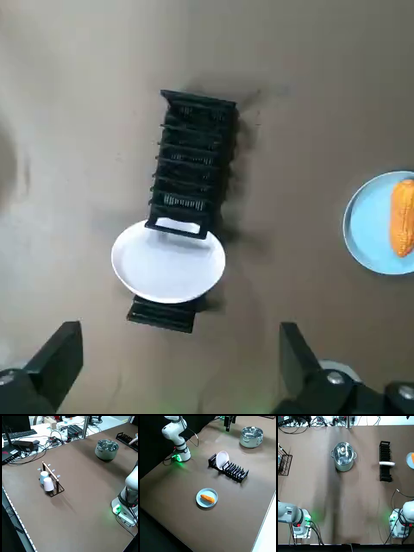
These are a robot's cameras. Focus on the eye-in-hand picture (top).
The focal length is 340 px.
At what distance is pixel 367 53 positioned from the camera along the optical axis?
56.3 cm

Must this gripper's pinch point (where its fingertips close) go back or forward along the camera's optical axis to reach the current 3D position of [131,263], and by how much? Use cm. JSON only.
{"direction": "forward", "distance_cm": 39.2}

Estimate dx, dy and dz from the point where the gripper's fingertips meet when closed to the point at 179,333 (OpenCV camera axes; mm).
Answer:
(-46, 203, 523)

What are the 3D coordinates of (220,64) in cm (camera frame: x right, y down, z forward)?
(2.3, -24.8, 58.3)

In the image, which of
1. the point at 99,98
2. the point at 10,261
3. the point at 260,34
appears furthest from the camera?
the point at 10,261

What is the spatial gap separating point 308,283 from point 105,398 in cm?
50.4

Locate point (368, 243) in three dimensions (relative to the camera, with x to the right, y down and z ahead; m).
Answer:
(0.297, 0.066, 0.615)

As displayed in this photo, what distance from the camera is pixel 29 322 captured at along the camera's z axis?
0.700 meters

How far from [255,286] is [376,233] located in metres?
0.243

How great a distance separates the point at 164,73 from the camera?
592mm

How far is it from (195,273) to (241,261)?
0.126 m

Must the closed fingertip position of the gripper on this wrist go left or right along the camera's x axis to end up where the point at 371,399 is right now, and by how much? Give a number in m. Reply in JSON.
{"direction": "right", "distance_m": 0.058}

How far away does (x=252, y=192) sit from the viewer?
0.618m

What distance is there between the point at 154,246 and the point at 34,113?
34.0cm

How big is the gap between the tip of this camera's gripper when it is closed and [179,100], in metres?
0.458

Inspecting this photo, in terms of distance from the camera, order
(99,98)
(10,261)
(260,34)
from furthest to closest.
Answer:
(10,261) > (99,98) > (260,34)

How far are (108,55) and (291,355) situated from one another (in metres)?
0.610

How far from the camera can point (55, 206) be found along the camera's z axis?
650 mm

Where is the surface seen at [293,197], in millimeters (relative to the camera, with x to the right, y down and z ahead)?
(158, -17, 615)

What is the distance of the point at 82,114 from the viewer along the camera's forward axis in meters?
0.614

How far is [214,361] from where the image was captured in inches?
26.93

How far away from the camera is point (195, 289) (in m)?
0.507

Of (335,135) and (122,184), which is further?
(122,184)

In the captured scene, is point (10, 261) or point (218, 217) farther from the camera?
point (10, 261)

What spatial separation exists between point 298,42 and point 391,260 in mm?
424

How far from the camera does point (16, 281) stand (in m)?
0.685

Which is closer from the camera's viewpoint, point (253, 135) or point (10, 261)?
point (253, 135)
